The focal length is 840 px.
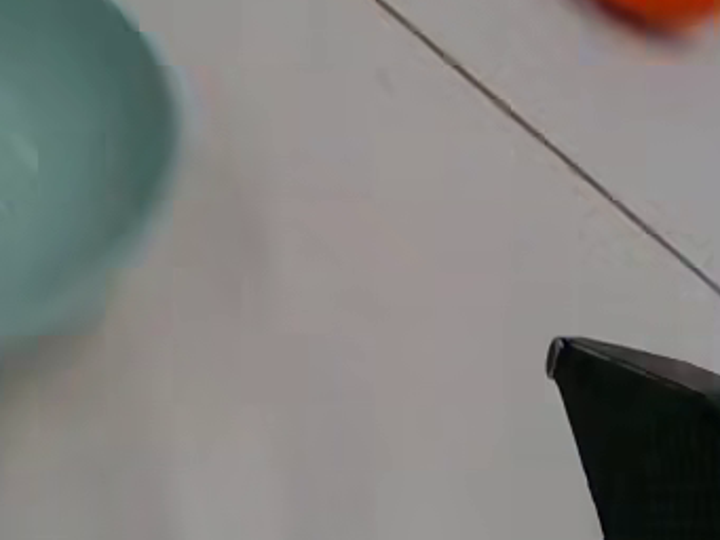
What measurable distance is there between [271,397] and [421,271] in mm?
79

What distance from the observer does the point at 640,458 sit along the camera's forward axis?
88 millimetres

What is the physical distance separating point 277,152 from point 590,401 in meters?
0.20

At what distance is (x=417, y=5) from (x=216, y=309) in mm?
190

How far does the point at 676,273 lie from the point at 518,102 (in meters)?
0.09

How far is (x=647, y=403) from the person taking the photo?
0.287ft

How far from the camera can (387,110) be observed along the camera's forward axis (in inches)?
12.86

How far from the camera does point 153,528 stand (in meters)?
0.20

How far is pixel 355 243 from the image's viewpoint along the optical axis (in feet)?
0.92

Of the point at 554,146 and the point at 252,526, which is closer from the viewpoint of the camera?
the point at 252,526

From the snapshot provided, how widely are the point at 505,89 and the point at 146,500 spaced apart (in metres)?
0.23

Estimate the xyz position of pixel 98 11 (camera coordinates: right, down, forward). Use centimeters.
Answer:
(-7.2, -7.1, 22.3)

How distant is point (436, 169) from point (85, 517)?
0.607 ft

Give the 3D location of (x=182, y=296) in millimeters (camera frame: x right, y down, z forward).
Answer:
(-52, 8, 239)

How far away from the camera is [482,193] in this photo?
0.32 metres

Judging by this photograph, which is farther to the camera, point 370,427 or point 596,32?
point 596,32

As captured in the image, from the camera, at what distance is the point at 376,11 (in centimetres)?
35.8

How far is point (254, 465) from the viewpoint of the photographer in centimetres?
21.8

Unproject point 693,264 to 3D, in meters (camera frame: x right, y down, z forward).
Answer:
(0.127, -0.002, 0.344)

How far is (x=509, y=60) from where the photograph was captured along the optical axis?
1.208ft

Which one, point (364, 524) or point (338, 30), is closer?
point (364, 524)
